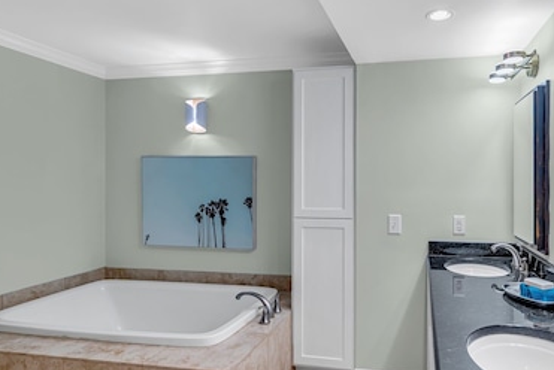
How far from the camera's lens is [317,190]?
285 centimetres

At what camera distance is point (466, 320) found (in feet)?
4.51

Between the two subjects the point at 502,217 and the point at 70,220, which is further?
the point at 70,220

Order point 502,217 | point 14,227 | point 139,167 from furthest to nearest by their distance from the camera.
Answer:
point 139,167
point 14,227
point 502,217

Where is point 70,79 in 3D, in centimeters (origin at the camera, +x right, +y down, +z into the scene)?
(-163, -86, 364)

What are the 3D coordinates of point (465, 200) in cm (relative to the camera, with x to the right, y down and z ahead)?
(125, 10, 246)

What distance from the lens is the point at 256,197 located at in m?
3.43

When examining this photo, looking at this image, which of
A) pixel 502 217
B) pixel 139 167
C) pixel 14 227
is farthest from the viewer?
pixel 139 167

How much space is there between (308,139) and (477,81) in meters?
1.22

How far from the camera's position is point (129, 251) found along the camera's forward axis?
3.85m

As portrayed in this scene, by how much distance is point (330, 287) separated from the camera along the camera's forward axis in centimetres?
281

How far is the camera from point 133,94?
3.84 metres

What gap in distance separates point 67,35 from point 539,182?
3.20 m

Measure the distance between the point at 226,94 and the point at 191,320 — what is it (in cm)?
188

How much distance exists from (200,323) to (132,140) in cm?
172

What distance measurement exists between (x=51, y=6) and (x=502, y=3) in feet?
8.23

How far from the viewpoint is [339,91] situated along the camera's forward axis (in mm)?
2786

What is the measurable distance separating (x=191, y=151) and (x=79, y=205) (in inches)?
39.8

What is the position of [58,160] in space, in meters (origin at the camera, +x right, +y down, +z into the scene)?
(-1.67, -0.19, 3.52)

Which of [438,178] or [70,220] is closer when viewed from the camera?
[438,178]

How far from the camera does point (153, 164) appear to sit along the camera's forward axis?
12.3 feet

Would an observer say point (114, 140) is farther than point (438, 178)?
Yes

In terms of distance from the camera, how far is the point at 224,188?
11.5 ft
